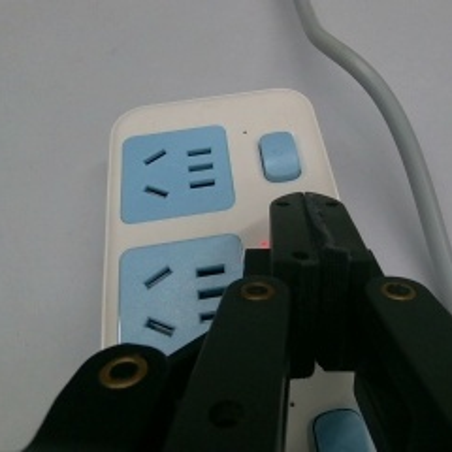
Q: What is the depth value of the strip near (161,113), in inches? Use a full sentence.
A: From where the picture was taken, the strip near (161,113) is about 6in away.
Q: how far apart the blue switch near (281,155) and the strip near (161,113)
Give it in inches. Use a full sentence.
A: The vector from the blue switch near (281,155) to the strip near (161,113) has a length of 2in.
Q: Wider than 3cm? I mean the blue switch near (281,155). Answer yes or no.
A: no
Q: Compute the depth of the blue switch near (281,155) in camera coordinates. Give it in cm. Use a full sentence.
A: The estimated depth of the blue switch near (281,155) from the camera is 13cm.
